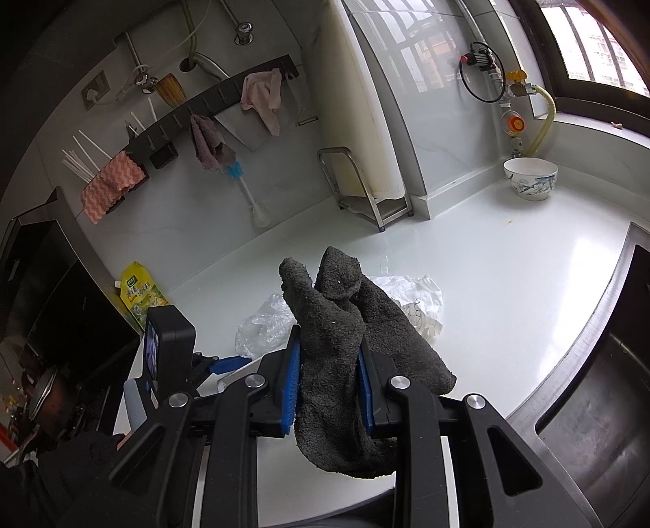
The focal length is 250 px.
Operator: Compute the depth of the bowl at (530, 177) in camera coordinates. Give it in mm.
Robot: Approximately 291 millimeters.
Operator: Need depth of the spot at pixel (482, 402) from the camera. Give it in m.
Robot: Approximately 0.061 meters.
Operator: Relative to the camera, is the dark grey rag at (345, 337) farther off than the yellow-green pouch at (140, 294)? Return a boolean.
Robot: False
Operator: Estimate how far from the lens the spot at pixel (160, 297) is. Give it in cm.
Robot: Approximately 57.9 centimeters.
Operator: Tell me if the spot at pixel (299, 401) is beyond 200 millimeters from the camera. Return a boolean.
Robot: False
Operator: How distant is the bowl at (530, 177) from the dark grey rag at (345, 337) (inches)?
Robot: Approximately 17.2 inches.
